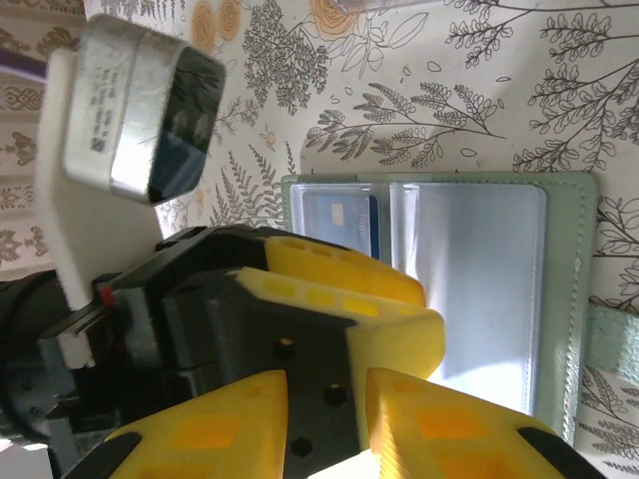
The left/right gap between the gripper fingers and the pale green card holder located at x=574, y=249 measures 7.8 centimeters to the right.
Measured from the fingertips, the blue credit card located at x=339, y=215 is 11.1 centimeters away.
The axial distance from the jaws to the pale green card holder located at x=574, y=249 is 3.8 centimeters.
